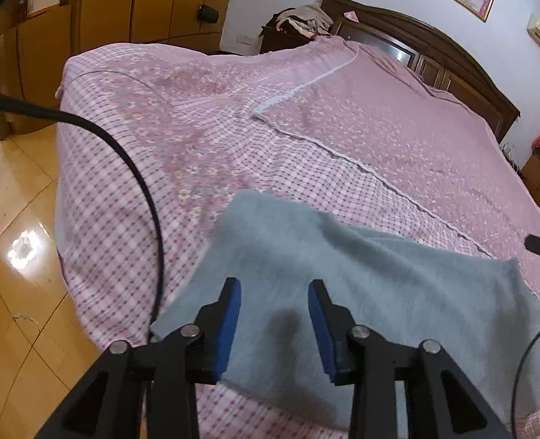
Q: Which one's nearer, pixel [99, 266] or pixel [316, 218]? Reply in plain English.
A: Pretty sure it's pixel [99, 266].
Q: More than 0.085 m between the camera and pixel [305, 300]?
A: Yes.
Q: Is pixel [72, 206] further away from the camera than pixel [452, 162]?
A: No.
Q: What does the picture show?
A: A black gripper is over a grey-green cloth on a bed with a pink and white patterned cover, with a dark wooden headboard behind and a shiny tiled floor to the left.
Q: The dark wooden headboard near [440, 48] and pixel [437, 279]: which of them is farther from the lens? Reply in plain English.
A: The dark wooden headboard near [440, 48] is deeper.
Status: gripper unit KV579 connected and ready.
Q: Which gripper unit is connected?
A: KV579
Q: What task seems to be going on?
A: The robot seems to be handling a cloth on a bed, perhaps to fold or spread it.
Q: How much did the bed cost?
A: The photo can't show what the bed cost, so I can't tell.
